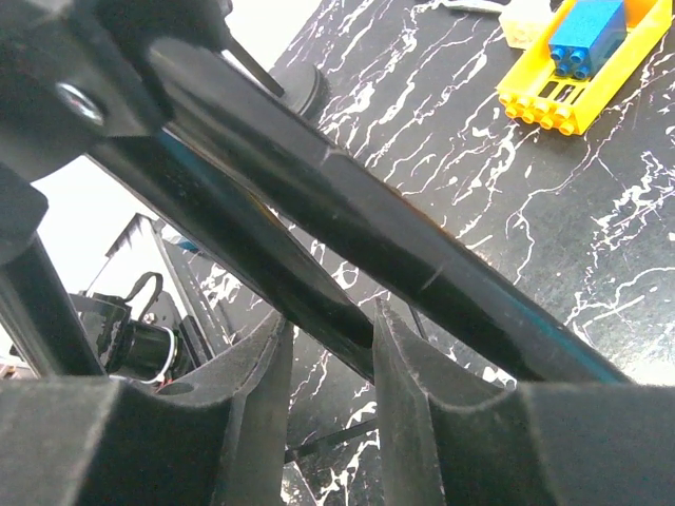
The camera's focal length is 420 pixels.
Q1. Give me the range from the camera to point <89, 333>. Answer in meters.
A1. Close to 0.380 meters.

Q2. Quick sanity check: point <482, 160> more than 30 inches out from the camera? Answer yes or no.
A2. no

